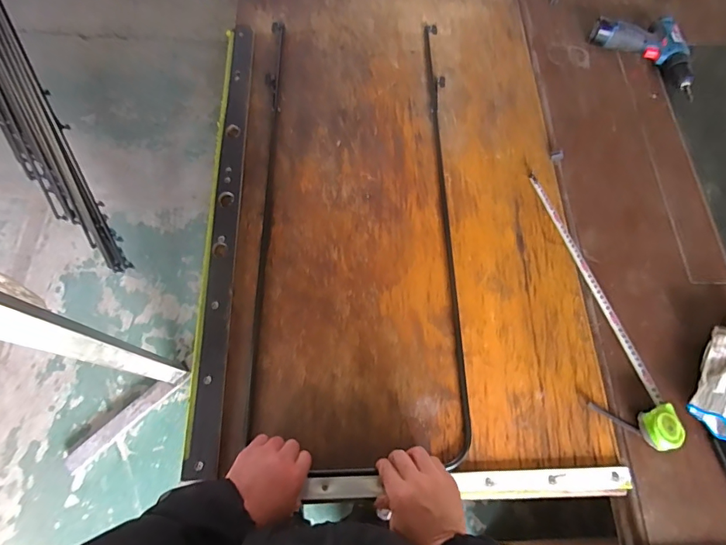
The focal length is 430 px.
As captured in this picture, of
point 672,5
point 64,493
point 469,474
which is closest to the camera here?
point 469,474

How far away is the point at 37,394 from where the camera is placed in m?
1.353

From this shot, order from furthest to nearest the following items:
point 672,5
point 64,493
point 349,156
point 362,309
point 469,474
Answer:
point 64,493, point 672,5, point 349,156, point 362,309, point 469,474

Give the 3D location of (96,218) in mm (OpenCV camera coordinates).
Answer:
(-679, -136, 1091)

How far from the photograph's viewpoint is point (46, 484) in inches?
49.49

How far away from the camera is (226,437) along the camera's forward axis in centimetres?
63.3

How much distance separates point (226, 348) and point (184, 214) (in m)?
1.094

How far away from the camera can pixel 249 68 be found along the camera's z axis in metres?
0.881

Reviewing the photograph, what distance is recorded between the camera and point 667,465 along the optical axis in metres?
0.635

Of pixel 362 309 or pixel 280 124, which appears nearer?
pixel 362 309

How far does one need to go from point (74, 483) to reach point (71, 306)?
55.6cm

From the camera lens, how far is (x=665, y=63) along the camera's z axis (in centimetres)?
91.2

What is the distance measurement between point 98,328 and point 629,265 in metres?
1.513

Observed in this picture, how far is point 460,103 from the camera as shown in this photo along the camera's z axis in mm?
876

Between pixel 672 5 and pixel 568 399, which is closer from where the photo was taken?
pixel 568 399

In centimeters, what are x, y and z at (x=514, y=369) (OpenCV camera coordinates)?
(24.2, 15.5, 68.6)

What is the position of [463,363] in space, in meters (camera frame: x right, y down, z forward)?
(0.160, 0.145, 0.683)

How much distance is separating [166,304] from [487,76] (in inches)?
48.11

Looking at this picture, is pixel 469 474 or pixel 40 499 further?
pixel 40 499

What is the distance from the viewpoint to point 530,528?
1.272 metres

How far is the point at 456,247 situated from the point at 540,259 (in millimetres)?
149

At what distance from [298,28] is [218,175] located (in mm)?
407

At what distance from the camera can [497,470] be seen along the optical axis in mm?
628
